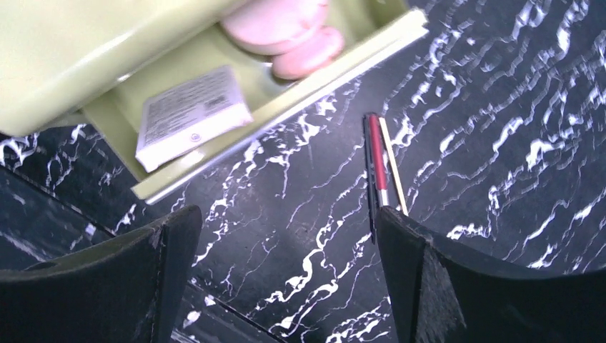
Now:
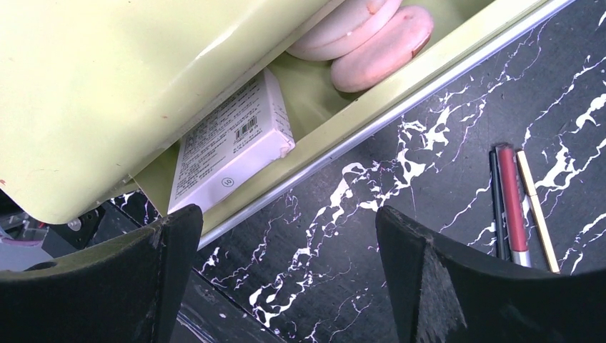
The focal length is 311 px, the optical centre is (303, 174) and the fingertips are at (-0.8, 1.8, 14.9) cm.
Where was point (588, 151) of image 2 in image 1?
[420, 120]
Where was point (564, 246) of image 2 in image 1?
[407, 186]
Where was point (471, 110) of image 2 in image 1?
[351, 87]
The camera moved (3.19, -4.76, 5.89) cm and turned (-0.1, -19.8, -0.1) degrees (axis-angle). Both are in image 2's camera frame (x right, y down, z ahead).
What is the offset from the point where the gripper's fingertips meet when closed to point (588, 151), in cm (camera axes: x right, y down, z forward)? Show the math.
Same point in image 1: (420, 120)
Lens distortion: small
With the camera's turn undone = (420, 120) rotated by (0.1, 19.8, 0.1) degrees = (568, 107)
Disparity in y = 107 - 151 = -44 px
Pixels from centre = 107 - 174 = -67 px
Depth = (focal length * move down - pixels from centre * move ahead) / disparity = (311 * (-4.76) - (-67) * 5.89) / (-44) = (-1480.36 - (-394.63)) / (-44) = -1085.73 / (-44) = 24.7 cm
Right of the camera ~ 23.0 cm
Down from the camera ~ -1.9 cm
Offset = (right, down, depth) - fingertips = (23.0, -1.9, 24.7) - (-0.8, 1.8, 14.9) = (23.8, -3.7, 9.8) cm
Between the fingers? no
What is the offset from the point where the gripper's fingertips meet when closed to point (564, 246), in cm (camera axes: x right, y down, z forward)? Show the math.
Same point in image 1: (407, 186)
Lens distortion: small
With the camera's turn undone = (407, 186) rotated by (0.1, 19.8, 0.1) degrees = (548, 188)
Disparity in y = 188 - 246 = -58 px
Pixels from centre = 188 - 174 = 14 px
Depth = (focal length * move down - pixels from centre * move ahead) / disparity = (311 * (-4.76) - 14 * 5.89) / (-58) = (-1480.36 - 82.46) / (-58) = -1562.82 / (-58) = 26.9 cm
Right of the camera ~ 22.9 cm
Down from the camera ~ 6.3 cm
Offset = (right, down, depth) - fingertips = (22.9, 6.3, 26.9) - (-0.8, 1.8, 14.9) = (23.7, 4.5, 12.0) cm
Between the fingers? no
